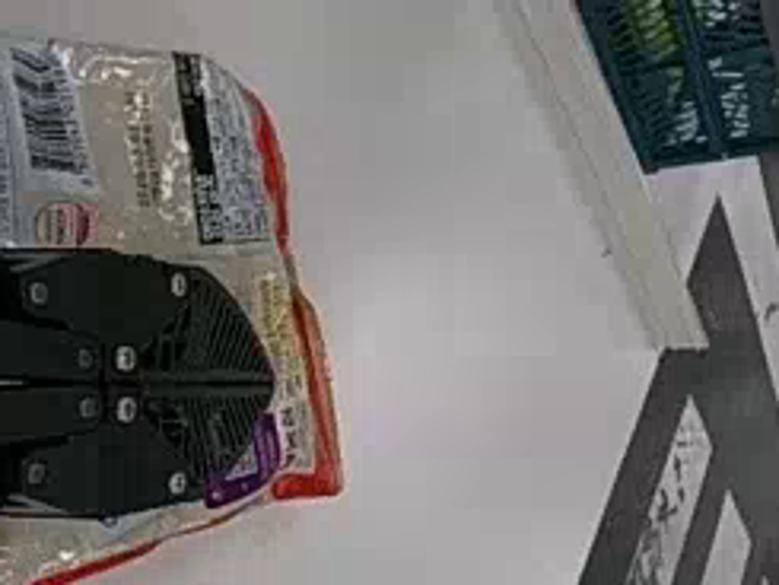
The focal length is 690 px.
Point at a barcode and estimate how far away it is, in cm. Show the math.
Position in the image: (58, 151)
Edge pixels: (38, 53), (61, 169)
Size in pixels = √((61 − 38)² + (169 − 53)²) = 118 px
Physical size ≈ 3.2 cm
Distance from the camera = focal length × physical size / size in pixels = 690 × 3.2 / 118 = 18.7 cm
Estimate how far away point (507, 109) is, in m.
0.436
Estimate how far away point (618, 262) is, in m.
0.563
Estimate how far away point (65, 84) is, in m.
0.196
